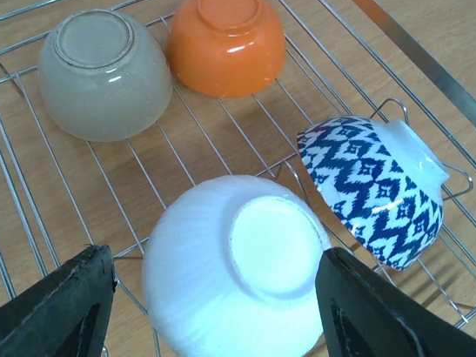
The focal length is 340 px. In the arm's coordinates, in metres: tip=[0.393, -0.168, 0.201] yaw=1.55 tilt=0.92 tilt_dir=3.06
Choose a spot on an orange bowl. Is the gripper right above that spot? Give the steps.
Orange bowl: pixel (226, 41)
Where the gripper would land: (203, 285)
Gap right in the image ≈ 0.015 m
Gap up in the image ≈ 0.191 m
Image right, in the arm's axes = (cos(yaw), sin(yaw)) = (cos(1.55), sin(1.55)) = (0.021, 1.000)
Image up, in the arm's axes = (-sin(yaw), cos(yaw)) = (-1.000, 0.021)
Move = gap right × image right + gap up × image up = 0.015 × (0.021, 1.000) + 0.191 × (-1.000, 0.021) = (-0.191, 0.019) m
New position = tip + move = (0.393, -0.168) + (-0.191, 0.019) = (0.202, -0.149) m
Length of the move = √((-0.191)² + 0.019²) = 0.192 m
Lined up (within 0.02 m)? 0.192 ≥ 0.02, so no
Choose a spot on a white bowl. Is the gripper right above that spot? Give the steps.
White bowl: pixel (234, 252)
Where the gripper would land: (203, 285)
Gap right in the image ≈ 0.014 m
Gap up in the image ≈ 0.015 m
Image right, in the arm's axes = (cos(yaw), sin(yaw)) = (cos(1.55), sin(1.55)) = (0.021, 1.000)
Image up, in the arm's axes = (-sin(yaw), cos(yaw)) = (-1.000, 0.021)
Move = gap right × image right + gap up × image up = 0.014 × (0.021, 1.000) + 0.015 × (-1.000, 0.021) = (-0.015, 0.014) m
New position = tip + move = (0.393, -0.168) + (-0.015, 0.014) = (0.378, -0.154) m
Length of the move = √((-0.015)² + 0.014²) = 0.021 m
Lined up (within 0.02 m)? 0.021 ≥ 0.02, so no
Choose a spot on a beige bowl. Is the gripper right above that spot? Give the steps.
Beige bowl: pixel (106, 86)
Where the gripper would land: (203, 285)
Gap right in the image ≈ -0.075 m
Gap up in the image ≈ 0.137 m
Image right, in the arm's axes = (cos(yaw), sin(yaw)) = (cos(1.55), sin(1.55)) = (0.021, 1.000)
Image up, in the arm's axes = (-sin(yaw), cos(yaw)) = (-1.000, 0.021)
Move = gap right × image right + gap up × image up = -0.075 × (0.021, 1.000) + 0.137 × (-1.000, 0.021) = (-0.139, -0.072) m
New position = tip + move = (0.393, -0.168) + (-0.139, -0.072) = (0.254, -0.240) m
Length of the move = √((-0.139)² + (-0.072)²) = 0.157 m
Lined up (within 0.02 m)? 0.157 ≥ 0.02, so no
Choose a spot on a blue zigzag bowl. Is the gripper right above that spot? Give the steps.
Blue zigzag bowl: pixel (373, 170)
Where the gripper would land: (203, 285)
Gap right in the image ≈ 0.097 m
Gap up in the image ≈ 0.065 m
Image right, in the arm's axes = (cos(yaw), sin(yaw)) = (cos(1.55), sin(1.55)) = (0.021, 1.000)
Image up, in the arm's axes = (-sin(yaw), cos(yaw)) = (-1.000, 0.021)
Move = gap right × image right + gap up × image up = 0.097 × (0.021, 1.000) + 0.065 × (-1.000, 0.021) = (-0.063, 0.098) m
New position = tip + move = (0.393, -0.168) + (-0.063, 0.098) = (0.330, -0.070) m
Length of the move = √((-0.063)² + 0.098²) = 0.117 m
Lined up (within 0.02 m)? 0.117 ≥ 0.02, so no
